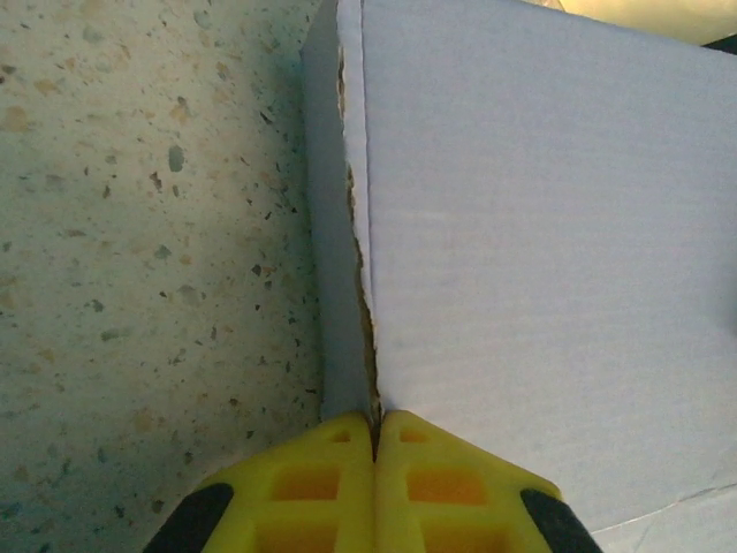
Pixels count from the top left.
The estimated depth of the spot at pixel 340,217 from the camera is 0.099 meters.
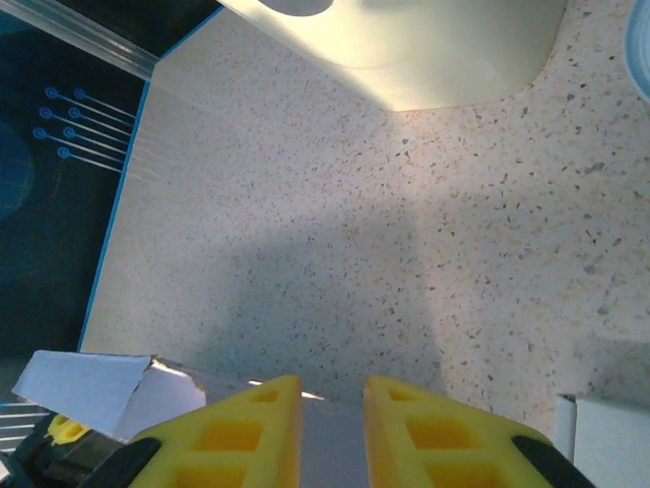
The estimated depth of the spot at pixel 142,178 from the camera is 0.621 meters.
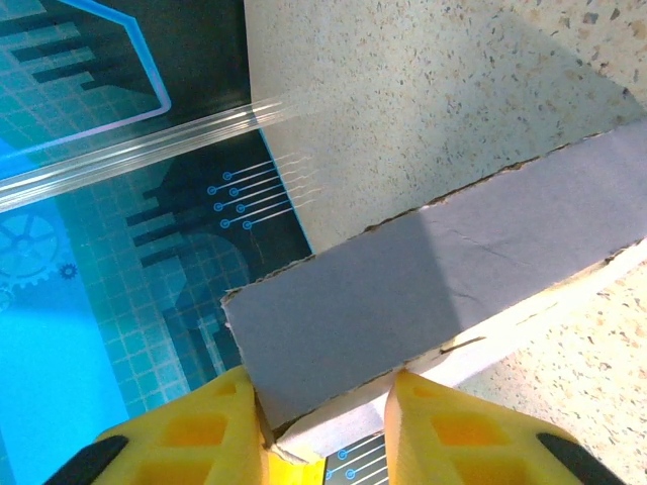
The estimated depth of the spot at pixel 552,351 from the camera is 0.196 meters.
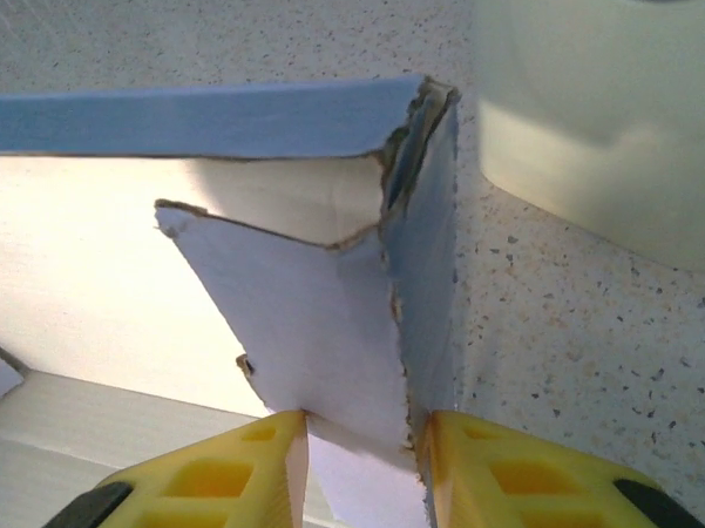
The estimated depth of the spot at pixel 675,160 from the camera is 0.136 meters.
